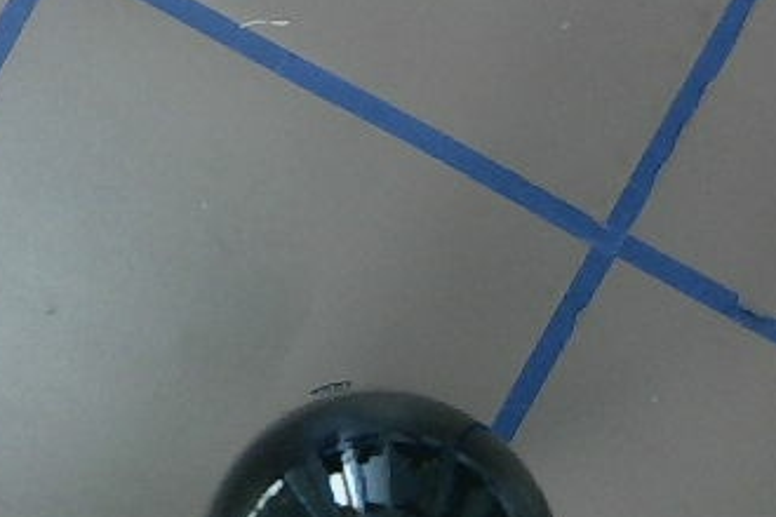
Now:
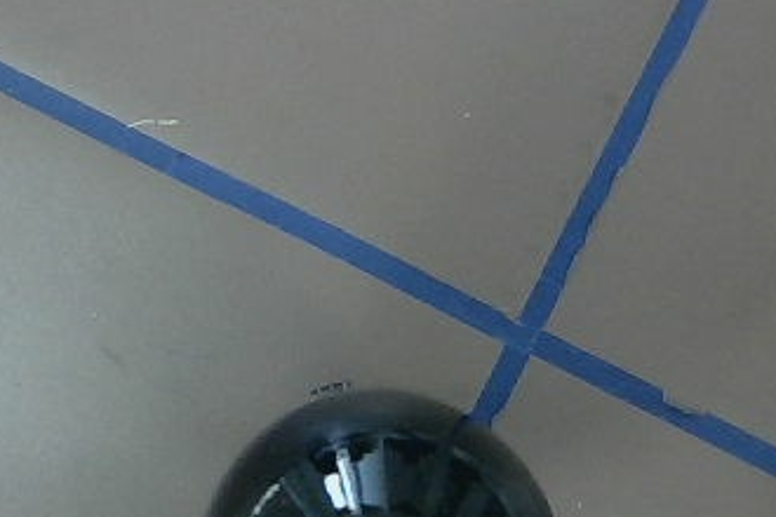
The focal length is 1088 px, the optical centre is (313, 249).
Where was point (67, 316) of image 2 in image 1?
[178, 205]
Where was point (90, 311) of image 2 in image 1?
[200, 201]
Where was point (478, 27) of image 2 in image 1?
out of view
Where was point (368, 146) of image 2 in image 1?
[469, 53]
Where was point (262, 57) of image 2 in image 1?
out of view
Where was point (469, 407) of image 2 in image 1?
[555, 304]
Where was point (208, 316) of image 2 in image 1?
[311, 209]
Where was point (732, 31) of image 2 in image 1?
out of view
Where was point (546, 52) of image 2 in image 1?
out of view
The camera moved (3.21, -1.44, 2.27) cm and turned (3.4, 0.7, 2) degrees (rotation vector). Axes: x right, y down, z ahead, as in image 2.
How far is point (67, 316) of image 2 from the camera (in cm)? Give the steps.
Same point in image 1: (178, 205)
Lens distortion: small
Without the rotation = (178, 205) rotated by (-3.4, -0.7, -2) degrees = (164, 275)
Parallax in x = 164 − 67 = 97 px
Pixels from centre = 164 − 313 = -149 px
Depth = (focal length × move right − pixels from centre × move ahead) / parallax = (1088 × 3.21 − (-149) × 2.27) / 97 = (3492.48 − (-338.23)) / 97 = 3830.71 / 97 = 39.5 cm
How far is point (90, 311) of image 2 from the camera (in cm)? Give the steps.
Same point in image 1: (200, 201)
Lens distortion: small
Without the rotation = (200, 201) rotated by (-3.4, -0.7, -2) degrees = (186, 270)
Parallax in x = 186 − 90 = 96 px
Pixels from centre = 186 − 313 = -127 px
Depth = (focal length × move right − pixels from centre × move ahead) / parallax = (1088 × 3.21 − (-127) × 2.27) / 96 = (3492.48 − (-288.29)) / 96 = 3780.77 / 96 = 39.4 cm
